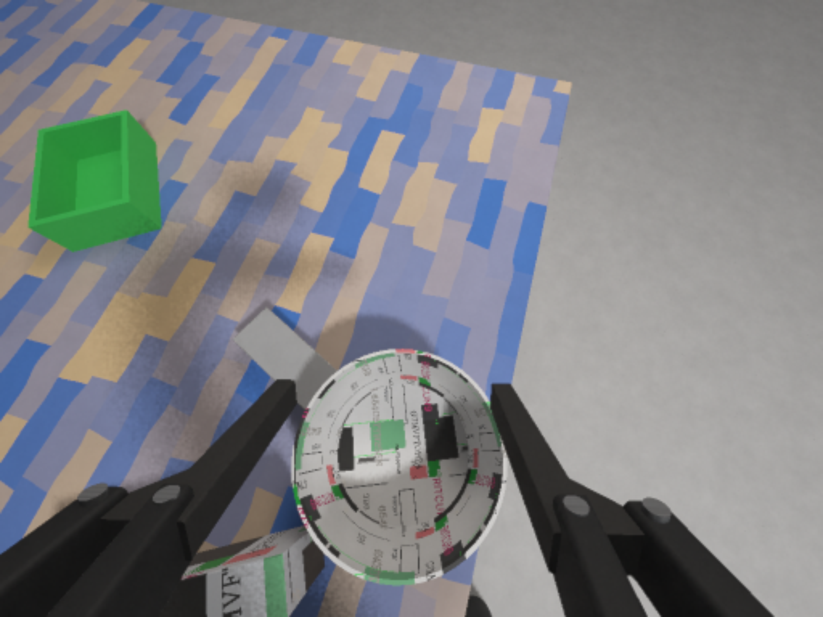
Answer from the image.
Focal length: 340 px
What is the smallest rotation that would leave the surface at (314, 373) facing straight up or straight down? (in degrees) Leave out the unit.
0
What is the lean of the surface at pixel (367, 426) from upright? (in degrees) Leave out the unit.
90
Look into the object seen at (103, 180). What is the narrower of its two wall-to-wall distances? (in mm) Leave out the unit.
86
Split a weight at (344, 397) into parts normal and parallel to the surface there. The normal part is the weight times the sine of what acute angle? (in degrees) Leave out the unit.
11
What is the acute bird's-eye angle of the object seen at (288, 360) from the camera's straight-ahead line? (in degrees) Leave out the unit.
48
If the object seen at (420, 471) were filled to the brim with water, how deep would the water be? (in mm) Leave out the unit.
75
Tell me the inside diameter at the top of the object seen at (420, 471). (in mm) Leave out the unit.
144
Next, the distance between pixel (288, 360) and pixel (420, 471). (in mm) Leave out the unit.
155
